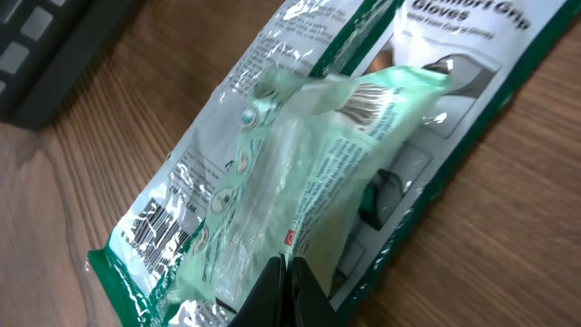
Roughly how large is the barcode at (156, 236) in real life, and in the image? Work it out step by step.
Actual size: about 2.9 cm
Edge pixels: (141, 256), (173, 216)
Size in pixels = sqrt((173 - 141)^2 + (256 - 216)^2) = 51 px
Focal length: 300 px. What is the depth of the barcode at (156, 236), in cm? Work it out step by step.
Distance = focal length * actual size / size in pixels = 300 * 2.9 / 51 = 17.1 cm
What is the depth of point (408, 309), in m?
0.119
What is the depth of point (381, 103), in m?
0.103
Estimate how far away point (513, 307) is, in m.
0.105
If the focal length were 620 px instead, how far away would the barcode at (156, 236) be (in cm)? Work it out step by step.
Distance = focal length * actual size / size in pixels = 620 * 2.9 / 51 = 35.3 cm
